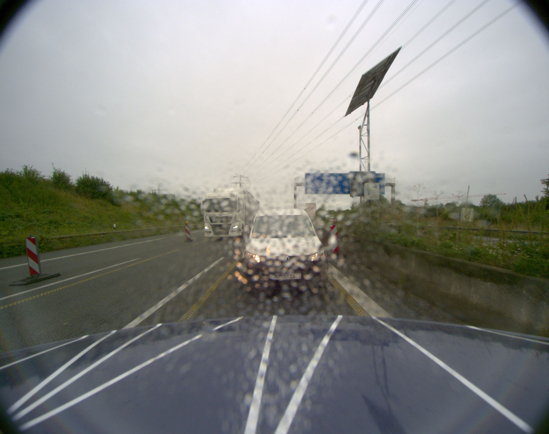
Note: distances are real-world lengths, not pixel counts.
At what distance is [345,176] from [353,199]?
32950mm

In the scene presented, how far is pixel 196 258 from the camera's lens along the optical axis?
819 cm

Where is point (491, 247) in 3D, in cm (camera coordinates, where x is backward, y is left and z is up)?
(-279, -312, -41)

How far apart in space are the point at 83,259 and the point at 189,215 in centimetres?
3493

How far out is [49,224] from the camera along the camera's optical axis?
1445 cm

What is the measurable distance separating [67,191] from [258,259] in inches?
1171

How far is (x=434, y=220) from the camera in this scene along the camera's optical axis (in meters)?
30.8

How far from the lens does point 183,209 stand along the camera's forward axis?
42.0 metres

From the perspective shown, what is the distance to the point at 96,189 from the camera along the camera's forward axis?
24.4 m

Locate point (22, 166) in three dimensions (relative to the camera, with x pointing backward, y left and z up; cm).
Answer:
(-1928, 2527, 523)

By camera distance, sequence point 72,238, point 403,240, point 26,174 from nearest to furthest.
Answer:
point 403,240
point 72,238
point 26,174

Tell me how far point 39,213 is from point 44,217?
3.89 feet

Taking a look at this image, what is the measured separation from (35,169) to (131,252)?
2086 centimetres

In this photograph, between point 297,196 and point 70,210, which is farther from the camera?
point 297,196

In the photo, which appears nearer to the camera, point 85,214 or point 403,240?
point 403,240

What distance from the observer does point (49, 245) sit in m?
10.7

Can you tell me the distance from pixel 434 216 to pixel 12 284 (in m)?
44.5

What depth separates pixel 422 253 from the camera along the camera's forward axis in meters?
4.09

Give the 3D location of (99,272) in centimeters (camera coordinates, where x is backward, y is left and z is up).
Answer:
(-643, 589, -178)

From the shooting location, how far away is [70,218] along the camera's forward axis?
697 inches

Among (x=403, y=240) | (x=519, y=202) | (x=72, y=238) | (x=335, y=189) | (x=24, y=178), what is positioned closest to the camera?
(x=403, y=240)

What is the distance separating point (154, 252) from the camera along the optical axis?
1003cm

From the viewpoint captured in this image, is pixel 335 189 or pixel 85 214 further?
pixel 335 189
